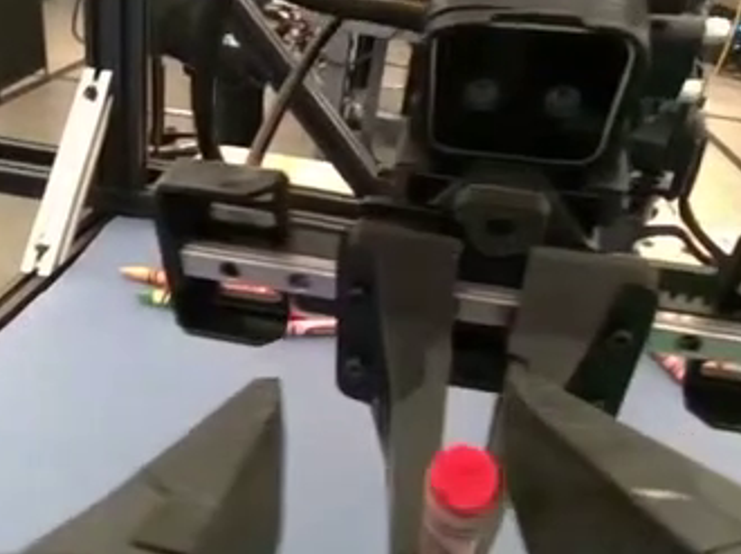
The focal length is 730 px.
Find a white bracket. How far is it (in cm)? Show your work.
Pixel: (81, 142)
Endpoints: (40, 275), (104, 72)
Size in pixels = √((104 − 40)² + (275 − 72)²) = 213 px
Real size ≈ 14.5 cm
Depth = focal length × real size / size in pixels = 730 × 14.5 / 213 = 49.7 cm
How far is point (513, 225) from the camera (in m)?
0.180
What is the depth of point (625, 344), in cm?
16.6
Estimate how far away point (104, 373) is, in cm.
38.5
